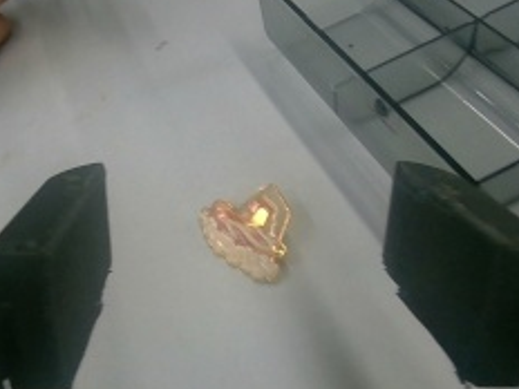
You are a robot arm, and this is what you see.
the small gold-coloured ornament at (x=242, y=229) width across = 2.9 cm.
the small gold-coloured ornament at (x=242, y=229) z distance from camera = 17.3 cm.
